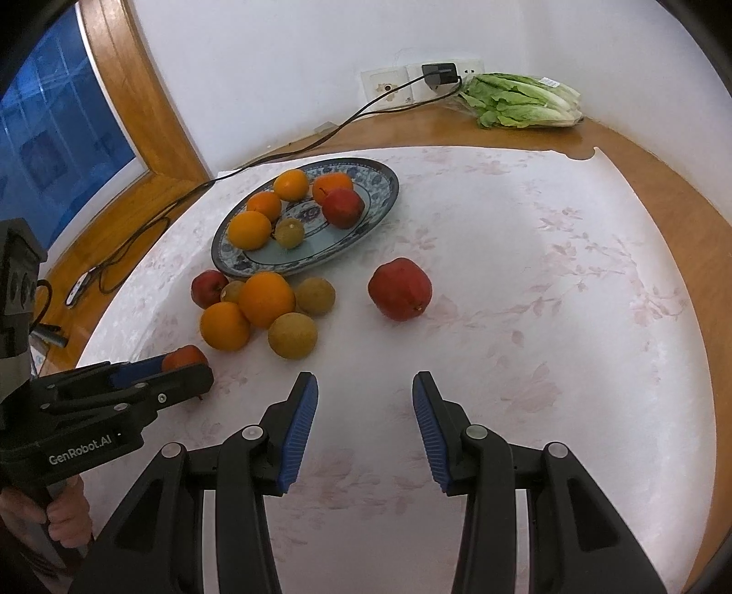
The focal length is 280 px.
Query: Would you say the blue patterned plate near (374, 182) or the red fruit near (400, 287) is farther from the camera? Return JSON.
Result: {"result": "blue patterned plate"}
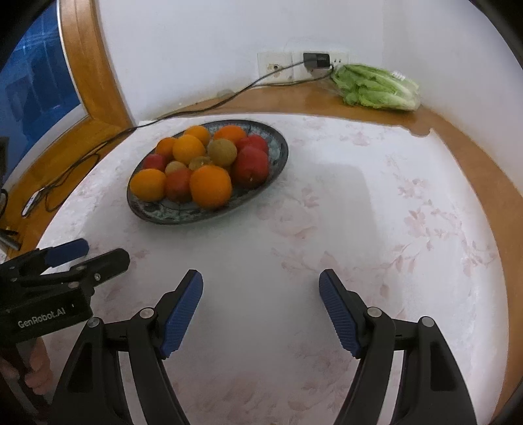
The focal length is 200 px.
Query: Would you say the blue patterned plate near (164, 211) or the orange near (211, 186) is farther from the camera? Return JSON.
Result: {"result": "blue patterned plate"}
